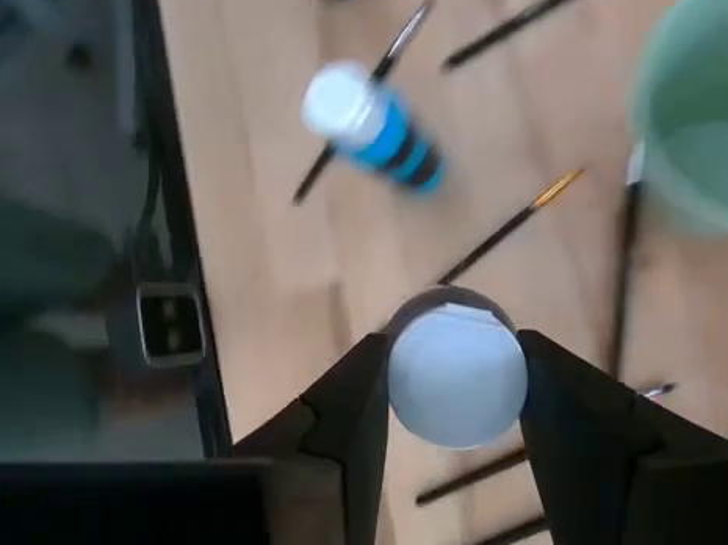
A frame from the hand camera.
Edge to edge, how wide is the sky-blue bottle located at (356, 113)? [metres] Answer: 0.032 m
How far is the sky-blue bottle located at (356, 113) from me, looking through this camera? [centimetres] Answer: 19.8 cm
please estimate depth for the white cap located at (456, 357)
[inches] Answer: 3.8 in
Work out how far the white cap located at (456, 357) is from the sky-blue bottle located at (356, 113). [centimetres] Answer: 13.0 cm
